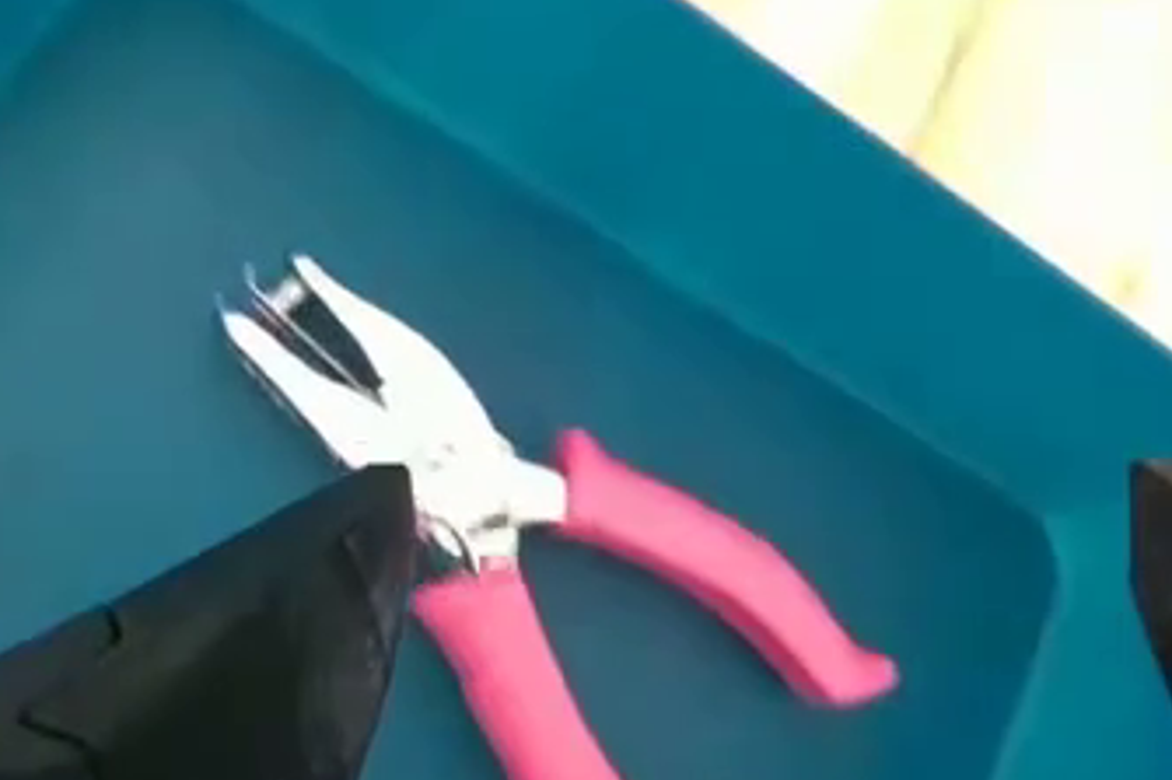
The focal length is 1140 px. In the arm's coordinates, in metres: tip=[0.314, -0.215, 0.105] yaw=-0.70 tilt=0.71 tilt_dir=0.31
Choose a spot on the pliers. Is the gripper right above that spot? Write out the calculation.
Pliers: at (362, 379)
Spot straight below the gripper: (488, 533)
Gap right in the picture ~ -0.022 m
Gap up in the picture ~ 0.026 m
Picture right, in the arm's axes = (cos(yaw), sin(yaw)) = (cos(-0.70), sin(-0.70)) = (0.765, -0.644)
Picture up, in the arm's axes = (-sin(yaw), cos(yaw)) = (0.644, 0.765)
Move = gap right * picture right + gap up * picture up = -0.022 * (0.765, -0.644) + 0.026 * (0.644, 0.765) = (0.000, 0.034) m
Goal = tip + move = (0.314, -0.215) + (0.000, 0.034) = (0.314, -0.181) m
Length of the move = sqrt(0.000**2 + 0.034**2) = 0.034 m
Lined up (within 0.02 m)? 0.034 >= 0.02, so no
